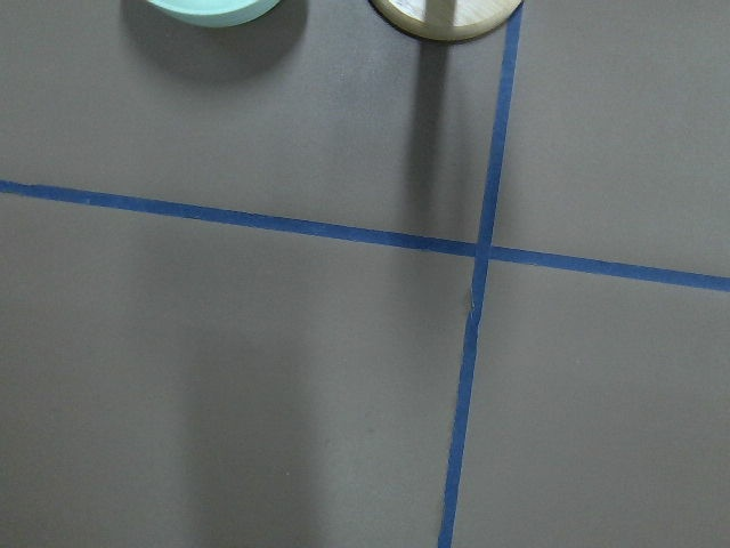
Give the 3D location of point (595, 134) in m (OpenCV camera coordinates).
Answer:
(0.169, -0.102, 0.388)

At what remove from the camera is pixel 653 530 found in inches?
15.17

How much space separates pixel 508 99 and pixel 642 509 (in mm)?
316

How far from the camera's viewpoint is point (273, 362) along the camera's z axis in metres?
0.382

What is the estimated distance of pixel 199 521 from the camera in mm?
379

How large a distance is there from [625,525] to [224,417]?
0.303 meters

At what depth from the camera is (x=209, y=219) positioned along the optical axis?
38.3 cm

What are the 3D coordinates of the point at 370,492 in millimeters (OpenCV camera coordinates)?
(3, 160, 382)

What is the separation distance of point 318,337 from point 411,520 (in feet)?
0.487

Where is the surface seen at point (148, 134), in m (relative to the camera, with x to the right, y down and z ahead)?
(-0.158, -0.100, 0.383)

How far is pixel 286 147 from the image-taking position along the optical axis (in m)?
0.384

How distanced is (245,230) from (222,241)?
0.060ft

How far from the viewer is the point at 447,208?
386 millimetres

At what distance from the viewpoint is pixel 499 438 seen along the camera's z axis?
0.384 metres

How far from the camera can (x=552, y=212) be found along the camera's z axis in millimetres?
387

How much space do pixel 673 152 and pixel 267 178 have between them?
0.300m

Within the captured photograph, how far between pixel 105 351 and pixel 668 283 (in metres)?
0.413

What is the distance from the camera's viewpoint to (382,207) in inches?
15.16
